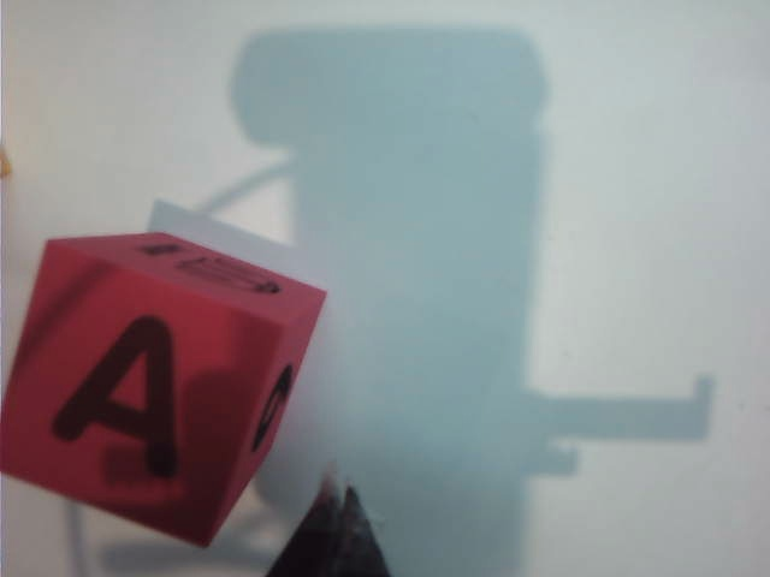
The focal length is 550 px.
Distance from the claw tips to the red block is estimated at 4.8 cm.
